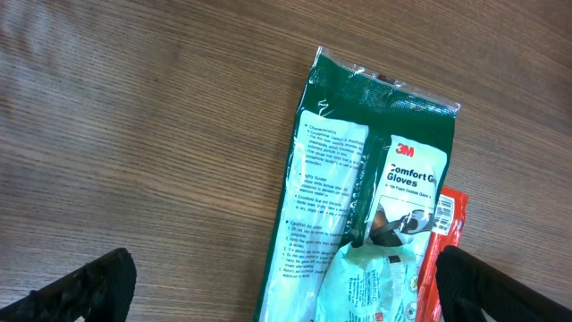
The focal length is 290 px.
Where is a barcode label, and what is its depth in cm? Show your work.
Position in the image: (445, 204)
Edge pixels: (441, 233), (447, 197)
Apparent size = √((447 − 441)² + (233 − 197)²) = 36 px
Real size ≈ 3.0 cm
Depth = focal length × real size ÷ apparent size = 290 × 3.0 ÷ 36 = 24.2 cm
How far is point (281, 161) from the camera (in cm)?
21.0
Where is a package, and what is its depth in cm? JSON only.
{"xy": [374, 130], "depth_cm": 21.3}
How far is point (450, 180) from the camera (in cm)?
24.9
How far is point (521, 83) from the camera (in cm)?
26.7
